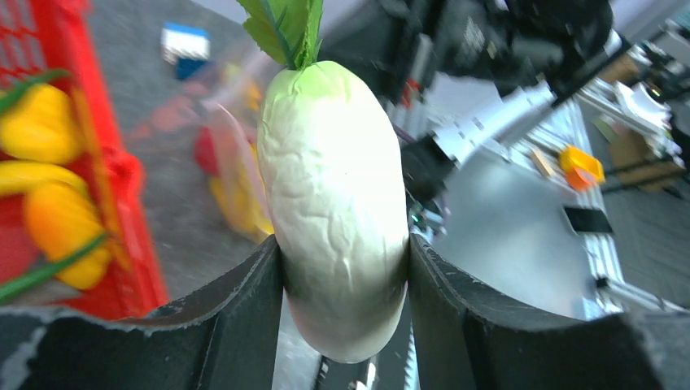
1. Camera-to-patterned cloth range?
Not in frame
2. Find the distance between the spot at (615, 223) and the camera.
About 230.9 cm
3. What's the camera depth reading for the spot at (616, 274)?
About 74.0 cm
